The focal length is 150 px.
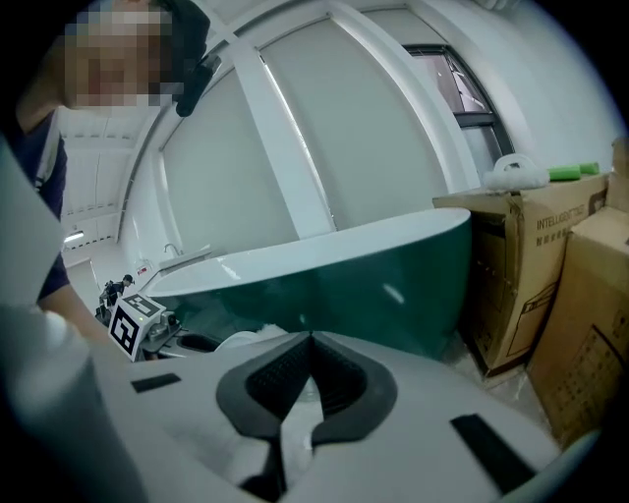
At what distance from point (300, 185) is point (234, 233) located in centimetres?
72.0

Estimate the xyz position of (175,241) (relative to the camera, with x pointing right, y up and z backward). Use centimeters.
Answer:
(-157.2, 16.6, -132.5)

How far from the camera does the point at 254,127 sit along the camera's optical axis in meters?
0.88

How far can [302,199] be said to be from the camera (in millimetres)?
816

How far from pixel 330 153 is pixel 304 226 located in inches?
19.60

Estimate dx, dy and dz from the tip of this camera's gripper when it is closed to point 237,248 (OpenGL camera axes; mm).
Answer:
(-646, 119, -1077)

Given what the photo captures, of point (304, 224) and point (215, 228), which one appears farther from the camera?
point (215, 228)

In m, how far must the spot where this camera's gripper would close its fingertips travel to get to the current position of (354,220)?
0.88

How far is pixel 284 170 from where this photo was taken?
0.80 metres

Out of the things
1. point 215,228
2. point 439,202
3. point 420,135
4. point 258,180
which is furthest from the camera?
point 215,228

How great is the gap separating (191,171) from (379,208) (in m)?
1.74

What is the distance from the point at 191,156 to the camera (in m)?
1.08

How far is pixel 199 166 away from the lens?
1.08 m

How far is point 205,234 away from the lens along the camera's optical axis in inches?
48.99

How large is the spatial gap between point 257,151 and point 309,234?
752 mm

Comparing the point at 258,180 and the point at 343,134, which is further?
the point at 258,180

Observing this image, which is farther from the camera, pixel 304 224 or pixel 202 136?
pixel 202 136

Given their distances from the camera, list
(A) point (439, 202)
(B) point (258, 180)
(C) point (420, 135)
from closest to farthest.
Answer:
(A) point (439, 202), (C) point (420, 135), (B) point (258, 180)

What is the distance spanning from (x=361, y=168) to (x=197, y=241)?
1616 millimetres

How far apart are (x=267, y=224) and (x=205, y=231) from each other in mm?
717

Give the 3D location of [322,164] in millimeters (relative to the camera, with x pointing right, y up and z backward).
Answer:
(54, 578, -857)

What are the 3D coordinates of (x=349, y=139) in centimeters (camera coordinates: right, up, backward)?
(21.6, 72.2, -77.1)

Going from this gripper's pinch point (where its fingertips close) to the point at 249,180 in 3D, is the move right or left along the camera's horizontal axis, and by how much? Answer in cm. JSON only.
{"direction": "left", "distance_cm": 48.5}

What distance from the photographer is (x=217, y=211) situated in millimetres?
1145

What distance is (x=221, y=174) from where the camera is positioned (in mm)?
1046

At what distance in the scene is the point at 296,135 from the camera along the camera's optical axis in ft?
2.41
